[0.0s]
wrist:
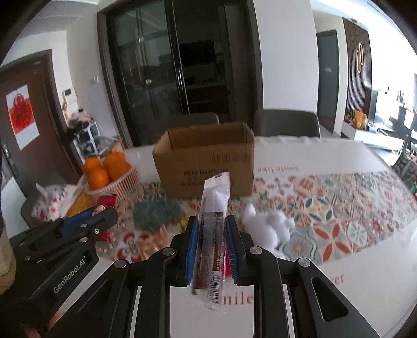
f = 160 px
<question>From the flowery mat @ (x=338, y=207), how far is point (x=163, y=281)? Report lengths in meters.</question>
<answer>About 0.460 metres apart.</answer>
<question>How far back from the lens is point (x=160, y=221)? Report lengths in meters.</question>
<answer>I'd estimate 0.352 metres.</answer>
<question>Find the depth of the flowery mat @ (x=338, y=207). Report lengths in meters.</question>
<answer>Around 0.330 metres.</answer>
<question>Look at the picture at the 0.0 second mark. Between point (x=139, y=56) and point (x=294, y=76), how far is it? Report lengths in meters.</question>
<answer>Close to 1.528 metres.</answer>
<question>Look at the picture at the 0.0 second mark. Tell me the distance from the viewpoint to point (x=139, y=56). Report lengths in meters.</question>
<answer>Approximately 1.148 metres.</answer>
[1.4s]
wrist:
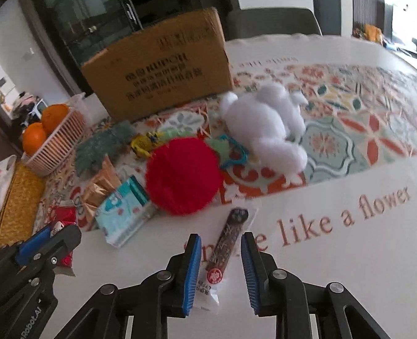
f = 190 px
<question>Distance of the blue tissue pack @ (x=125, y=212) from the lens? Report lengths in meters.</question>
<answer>It's about 0.186 metres away.</answer>
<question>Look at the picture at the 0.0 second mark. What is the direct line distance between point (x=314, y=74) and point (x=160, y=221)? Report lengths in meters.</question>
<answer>~1.706 metres</answer>
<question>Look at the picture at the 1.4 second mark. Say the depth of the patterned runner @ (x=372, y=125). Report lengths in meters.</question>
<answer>0.202 metres.</answer>
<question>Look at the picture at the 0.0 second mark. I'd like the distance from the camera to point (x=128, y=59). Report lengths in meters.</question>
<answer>I'd estimate 1.161 metres.</answer>
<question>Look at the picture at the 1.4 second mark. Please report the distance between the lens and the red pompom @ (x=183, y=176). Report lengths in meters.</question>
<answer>About 0.167 metres.</answer>
